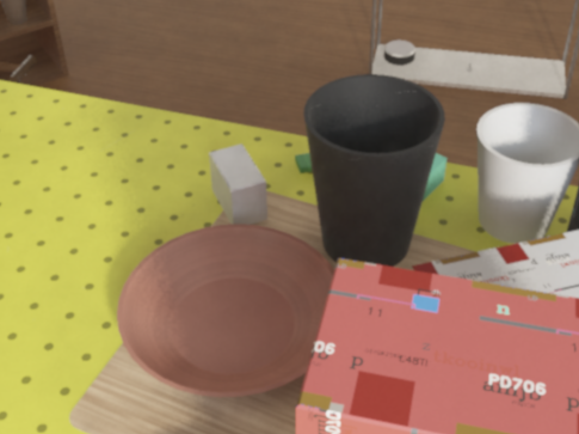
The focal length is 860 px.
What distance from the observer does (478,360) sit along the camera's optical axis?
0.829ft

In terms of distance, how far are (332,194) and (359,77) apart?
8.4 centimetres

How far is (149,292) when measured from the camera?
0.557m

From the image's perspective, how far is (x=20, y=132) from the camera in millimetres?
714

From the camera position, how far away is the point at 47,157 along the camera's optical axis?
688mm

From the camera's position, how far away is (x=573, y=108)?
2211 millimetres

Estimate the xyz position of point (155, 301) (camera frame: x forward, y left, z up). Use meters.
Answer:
(0.556, 0.087, -0.055)

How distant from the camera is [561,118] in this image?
0.590 m

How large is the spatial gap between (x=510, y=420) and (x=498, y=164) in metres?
0.345

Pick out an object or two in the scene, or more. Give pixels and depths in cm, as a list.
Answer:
- block (238,185): 59.9 cm
- plate (225,310): 56.0 cm
- cup (371,184): 52.2 cm

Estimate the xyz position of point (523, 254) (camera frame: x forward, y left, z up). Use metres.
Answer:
(0.489, -0.132, -0.021)

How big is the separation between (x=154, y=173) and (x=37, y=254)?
115 mm

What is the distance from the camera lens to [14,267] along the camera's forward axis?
59.7cm

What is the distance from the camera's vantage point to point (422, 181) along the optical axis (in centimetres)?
53.9

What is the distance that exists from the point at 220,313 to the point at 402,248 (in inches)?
5.16
